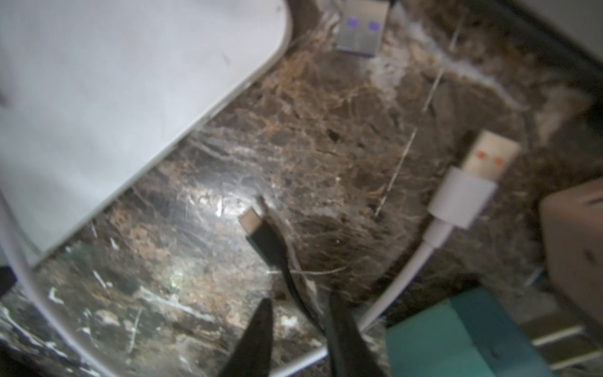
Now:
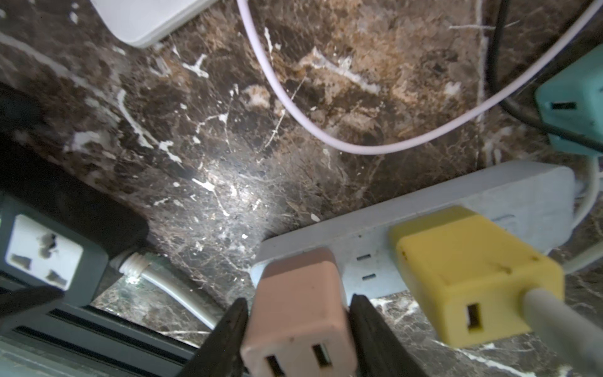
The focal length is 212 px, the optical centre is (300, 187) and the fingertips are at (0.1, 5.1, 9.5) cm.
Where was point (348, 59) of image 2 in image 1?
[175, 295]
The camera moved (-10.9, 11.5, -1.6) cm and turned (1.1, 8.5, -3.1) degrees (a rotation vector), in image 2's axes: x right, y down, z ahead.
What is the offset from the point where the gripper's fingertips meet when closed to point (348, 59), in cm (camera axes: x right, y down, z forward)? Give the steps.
Match in image 1: (175, 295)
Lens distortion: small
With the camera's turn undone = (175, 295) rotated by (-1.1, -8.5, 3.1) degrees = (120, 304)
Shift in y = 304 − 59 = 245 px
Pixels from centre = 304 − 187 = 117 px
Depth = (focal length × move down − pixels from centre × move ahead) / shift = (212 × 11.5 − 117 × (-1.6)) / 245 = (2438 − (-187.2)) / 245 = 2625.2 / 245 = 10.7 cm
Right of the camera ≈ 2.4 cm
Down from the camera ≈ -6.0 cm
From the fingertips = (right, down, depth) − fingertips = (2.4, -6.0, 10.7) − (0.1, 5.1, 9.5) = (2.3, -11.1, 1.2) cm
Would closing now pinch that exact spot? no
